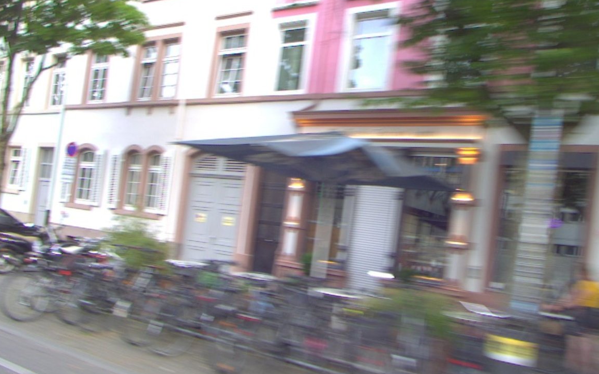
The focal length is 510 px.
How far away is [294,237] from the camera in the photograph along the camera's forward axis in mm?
12247

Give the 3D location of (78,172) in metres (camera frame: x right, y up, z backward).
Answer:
(-7.54, 0.42, -18.24)

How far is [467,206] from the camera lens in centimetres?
993

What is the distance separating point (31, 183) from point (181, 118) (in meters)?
7.89

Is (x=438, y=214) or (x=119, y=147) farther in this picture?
(x=119, y=147)

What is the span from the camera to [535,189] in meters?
5.18

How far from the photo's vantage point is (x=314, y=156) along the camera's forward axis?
18.8 feet

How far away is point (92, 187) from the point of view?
17.4m

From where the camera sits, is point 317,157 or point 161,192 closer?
point 317,157

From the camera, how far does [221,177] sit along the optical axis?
47.1 ft

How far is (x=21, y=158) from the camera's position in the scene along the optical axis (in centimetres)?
2005

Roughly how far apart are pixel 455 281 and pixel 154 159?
429 inches

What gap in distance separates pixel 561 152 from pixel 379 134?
6156 mm

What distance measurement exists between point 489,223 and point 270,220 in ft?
18.4

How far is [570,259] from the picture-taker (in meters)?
13.3

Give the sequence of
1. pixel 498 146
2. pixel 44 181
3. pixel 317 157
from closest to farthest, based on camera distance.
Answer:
1. pixel 317 157
2. pixel 498 146
3. pixel 44 181

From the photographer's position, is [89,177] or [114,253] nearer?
[114,253]

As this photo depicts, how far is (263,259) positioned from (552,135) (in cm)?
900

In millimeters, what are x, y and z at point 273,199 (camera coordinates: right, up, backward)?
(-635, -320, -13248)

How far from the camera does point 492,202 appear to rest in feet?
32.3

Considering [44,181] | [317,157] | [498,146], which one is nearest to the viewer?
[317,157]

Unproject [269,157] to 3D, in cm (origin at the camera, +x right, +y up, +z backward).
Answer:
(-43, 40, -765)

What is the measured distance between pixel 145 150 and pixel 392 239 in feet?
28.9
